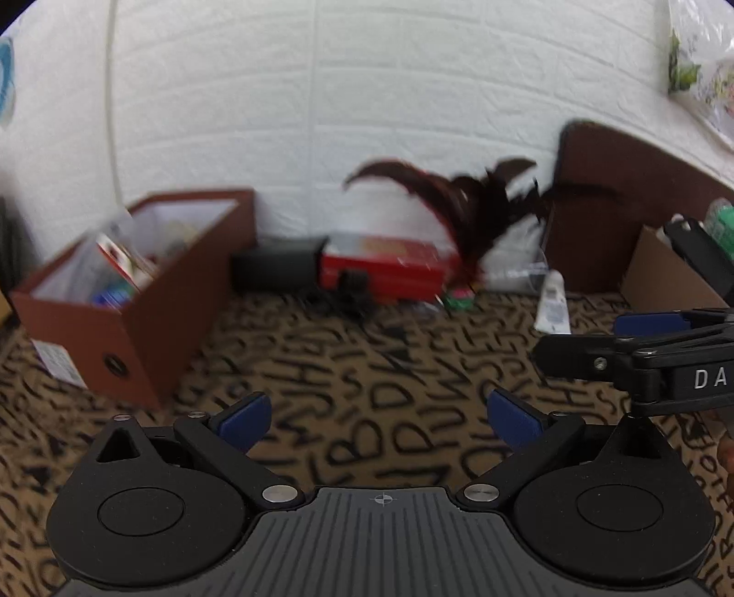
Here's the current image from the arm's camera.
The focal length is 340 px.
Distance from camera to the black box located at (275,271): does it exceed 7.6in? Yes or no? yes
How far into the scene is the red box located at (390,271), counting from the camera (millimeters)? Depth: 372mm.
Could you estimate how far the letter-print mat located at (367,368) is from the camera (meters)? 0.306m or so.
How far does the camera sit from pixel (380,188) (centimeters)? Estimated at 41.4cm.
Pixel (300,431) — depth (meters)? 0.246m from the camera.
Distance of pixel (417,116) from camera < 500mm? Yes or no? yes
